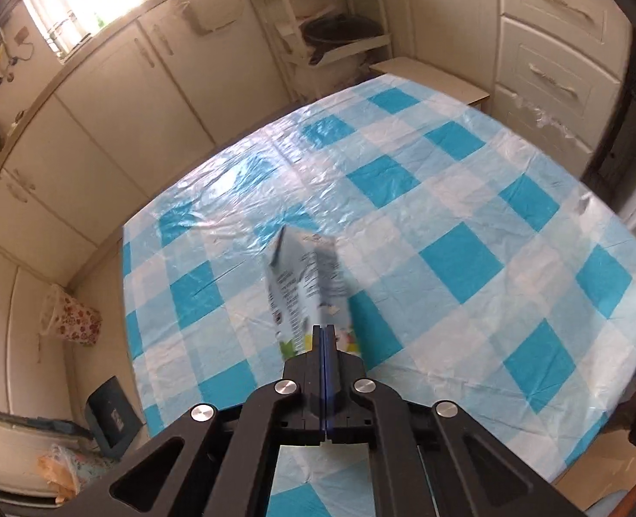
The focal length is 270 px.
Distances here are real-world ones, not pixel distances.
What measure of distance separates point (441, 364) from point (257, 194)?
24.4 cm

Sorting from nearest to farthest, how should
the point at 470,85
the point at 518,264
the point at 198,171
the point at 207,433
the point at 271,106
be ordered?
the point at 207,433 → the point at 518,264 → the point at 198,171 → the point at 470,85 → the point at 271,106

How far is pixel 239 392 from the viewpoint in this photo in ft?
0.618

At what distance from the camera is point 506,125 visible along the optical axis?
56.2 centimetres

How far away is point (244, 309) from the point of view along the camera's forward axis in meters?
0.222

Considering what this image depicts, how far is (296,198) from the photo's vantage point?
0.874 ft

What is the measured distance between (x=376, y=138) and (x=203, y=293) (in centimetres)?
25.2

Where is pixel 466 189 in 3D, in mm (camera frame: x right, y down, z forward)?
(145, -68, 225)

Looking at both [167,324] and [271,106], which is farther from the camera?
[271,106]

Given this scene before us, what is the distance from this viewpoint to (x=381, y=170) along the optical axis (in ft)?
0.848

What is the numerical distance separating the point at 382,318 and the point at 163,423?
0.222 metres

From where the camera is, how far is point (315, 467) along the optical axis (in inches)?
5.82

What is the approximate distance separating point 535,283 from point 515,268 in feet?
0.076

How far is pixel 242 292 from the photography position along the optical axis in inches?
9.08

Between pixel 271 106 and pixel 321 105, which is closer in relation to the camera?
pixel 321 105

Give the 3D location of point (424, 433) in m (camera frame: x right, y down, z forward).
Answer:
(0.031, 0.051, 0.061)

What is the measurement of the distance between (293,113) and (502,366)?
15.33 inches

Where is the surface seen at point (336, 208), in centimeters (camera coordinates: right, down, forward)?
(1.8, -4.8, 24.9)

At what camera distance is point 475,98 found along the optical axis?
0.533 meters

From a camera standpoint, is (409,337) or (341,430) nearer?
(341,430)

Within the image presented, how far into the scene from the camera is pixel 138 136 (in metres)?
0.737

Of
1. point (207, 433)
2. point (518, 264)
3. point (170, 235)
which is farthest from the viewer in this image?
point (170, 235)

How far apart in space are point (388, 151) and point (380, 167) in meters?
0.027
